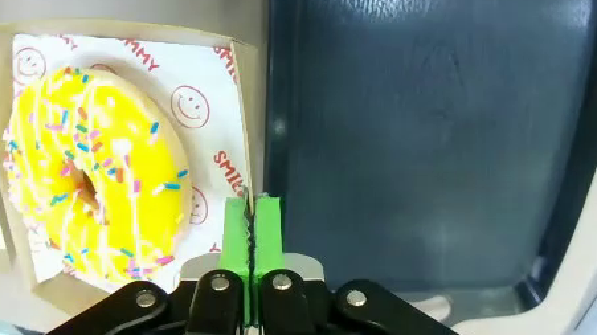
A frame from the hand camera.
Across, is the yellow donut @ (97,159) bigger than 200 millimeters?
No.

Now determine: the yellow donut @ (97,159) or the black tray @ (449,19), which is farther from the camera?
The black tray.

